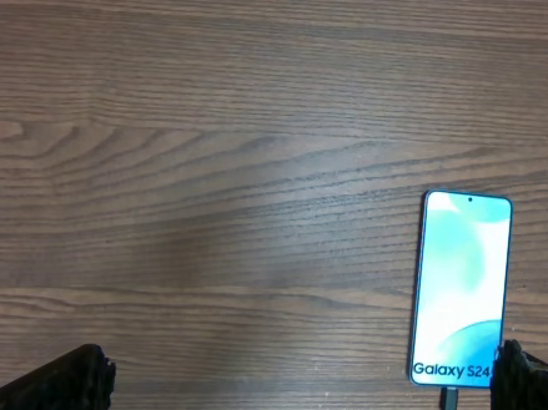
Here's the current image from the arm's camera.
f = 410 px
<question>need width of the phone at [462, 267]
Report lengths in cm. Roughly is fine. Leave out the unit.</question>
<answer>7</answer>
